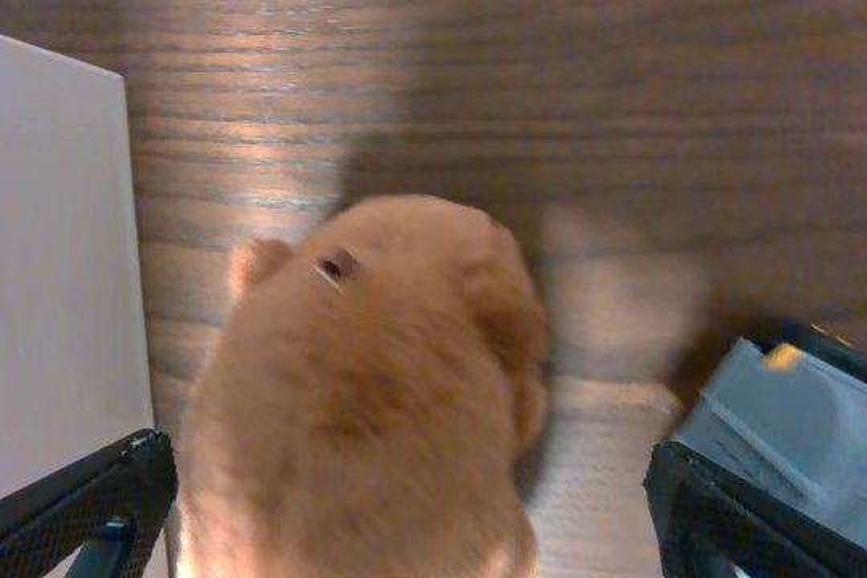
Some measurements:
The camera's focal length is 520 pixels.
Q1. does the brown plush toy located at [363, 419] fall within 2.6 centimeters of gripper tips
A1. Yes

